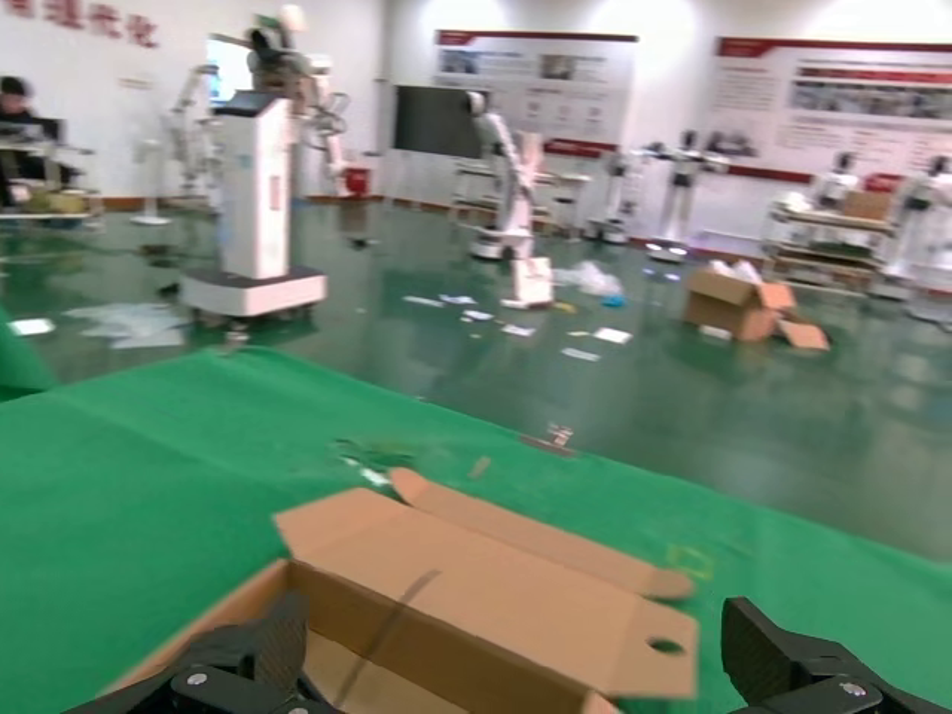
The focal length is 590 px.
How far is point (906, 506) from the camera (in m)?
2.202
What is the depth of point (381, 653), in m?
0.397
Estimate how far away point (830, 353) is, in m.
3.861
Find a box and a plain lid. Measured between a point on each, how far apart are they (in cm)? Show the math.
Box: pixel (729, 304), depth ≈ 381.2 cm
Plain lid: pixel (586, 631), depth ≈ 40.9 cm
Difference across the image ≈ 166.4 cm
Depth difference = 381.2 − 40.9 = 340.3 cm
Total distance = √(difference across the image² + depth difference²) = √(166.4² + 340.3²) = 378.8 cm
